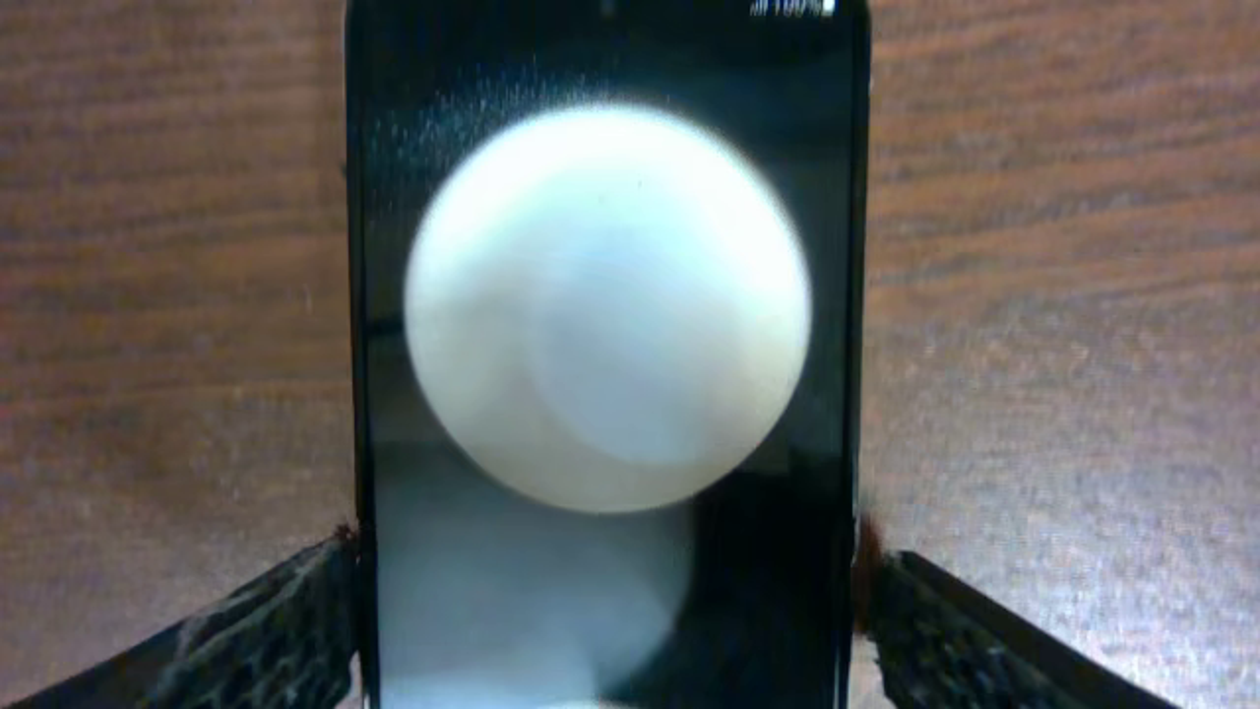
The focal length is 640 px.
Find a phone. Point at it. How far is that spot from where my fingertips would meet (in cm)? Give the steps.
Where the fingertips would meet: pixel (624, 582), depth: about 9.5 cm
Phone: pixel (558, 597), depth: about 9.7 cm
Forward = object depth - fingertip depth = 9.7 - 9.5 = 0.2 cm
Right of the fingertips: about -1.0 cm
Down from the fingertips: about 0.3 cm
Total distance = sqrt(forward^2 + right^2 + down^2) = sqrt(0.2^2 + (-1.0)^2 + 0.3^2) = 1.1 cm
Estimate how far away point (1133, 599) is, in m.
0.102
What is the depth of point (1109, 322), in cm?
9.9
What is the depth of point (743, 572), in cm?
9.7
